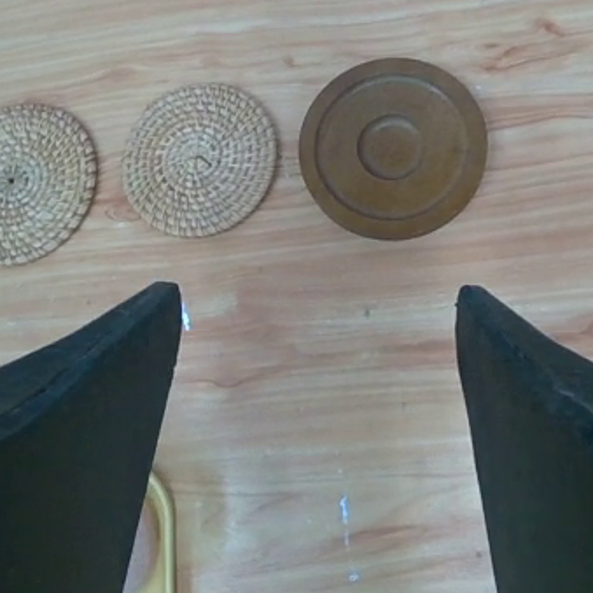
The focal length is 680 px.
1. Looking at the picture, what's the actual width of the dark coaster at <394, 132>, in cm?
About 10.8 centimetres.
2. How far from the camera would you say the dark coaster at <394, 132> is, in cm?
It's roughly 39.9 centimetres from the lens.
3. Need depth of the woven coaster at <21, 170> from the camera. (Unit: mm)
That's 427 millimetres.
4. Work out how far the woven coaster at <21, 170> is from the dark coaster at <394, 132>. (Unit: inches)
About 9.3 inches.
